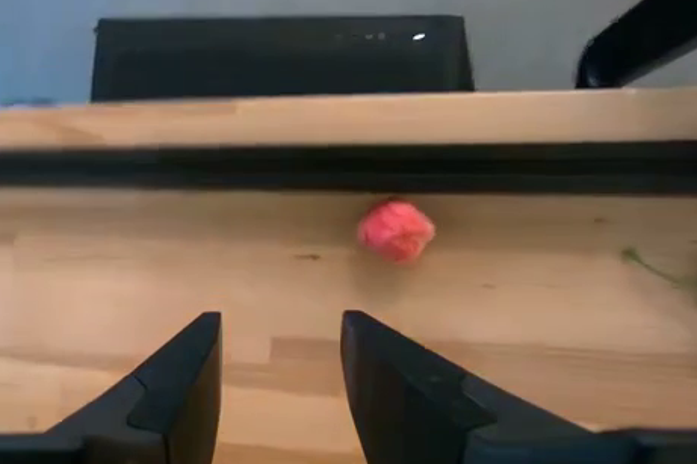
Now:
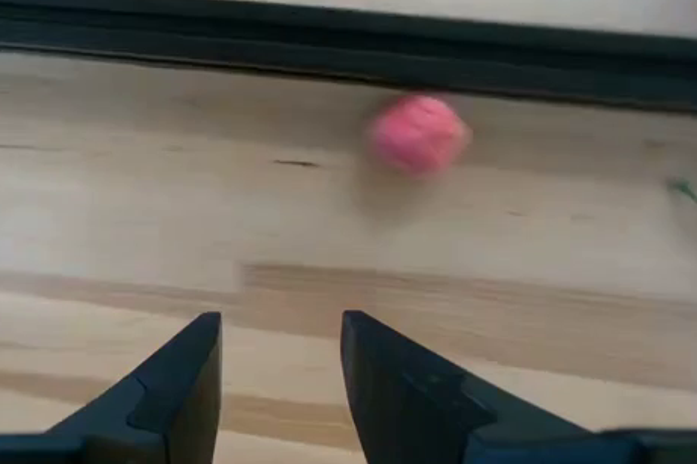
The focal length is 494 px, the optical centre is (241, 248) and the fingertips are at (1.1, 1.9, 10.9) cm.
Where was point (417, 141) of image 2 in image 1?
[391, 237]
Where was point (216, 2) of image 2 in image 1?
[231, 147]
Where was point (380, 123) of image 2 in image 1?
[363, 223]
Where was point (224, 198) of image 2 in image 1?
[250, 288]
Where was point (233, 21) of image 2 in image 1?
[244, 159]
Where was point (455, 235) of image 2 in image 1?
[440, 306]
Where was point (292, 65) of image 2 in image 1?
[292, 186]
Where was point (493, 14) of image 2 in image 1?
[439, 139]
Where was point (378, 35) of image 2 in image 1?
[354, 159]
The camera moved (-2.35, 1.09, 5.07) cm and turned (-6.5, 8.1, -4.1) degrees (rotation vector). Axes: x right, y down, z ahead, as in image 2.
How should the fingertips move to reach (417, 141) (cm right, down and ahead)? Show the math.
Match in image 1: (391, 237)
Lens distortion: small
Without the rotation = (391, 237) rotated by (6.5, -8.1, 4.1) degrees = (321, 190)
Shift in x = 321 - 417 = -96 px
Pixels from centre = 321 - 241 = 80 px
Depth = (focal length * move right - pixels from centre * move ahead) / shift = (494 * (-2.35) - 80 * 5.07) / (-96) = (-1160.9 - 405.6) / (-96) = -1566.5 / (-96) = 16.3 cm
Right of the camera = (x - centre x) * depth / focal length = (417 - 241) * 16.3 / 494 = 5.8 cm
Down from the camera = (y - centre y) * depth / focal length = (141 - 248) * 16.3 / 494 = -3.5 cm
Offset = (right, down, depth) - fingertips = (5.8, -3.5, 16.3) - (1.1, 1.9, 10.9) = (4.7, -5.4, 5.4) cm
Between the fingers? no
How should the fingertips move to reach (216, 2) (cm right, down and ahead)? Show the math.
Match in image 1: (231, 147)
Lens distortion: small
Without the rotation = (231, 147) rotated by (6.5, -8.1, 4.1) degrees = (169, 82)
Shift in y = 82 - 2 = 80 px
Pixels from centre = 82 - 248 = -166 px
Depth = (focal length * move down - pixels from centre * move ahead) / shift = (494 * 1.09 - (-166) * 5.07) / 80 = (538.46 - (-841.62)) / 80 = 1380.08 / 80 = 17.3 cm
Right of the camera = (x - centre x) * depth / focal length = (216 - 241) * 17.3 / 494 = -0.9 cm
Down from the camera = (y - centre y) * depth / focal length = (2 - 248) * 17.3 / 494 = -8.6 cm
Offset = (right, down, depth) - fingertips = (-0.9, -8.6, 17.3) - (1.1, 1.9, 10.9) = (-2.0, -10.5, 6.4) cm
Between the fingers? no
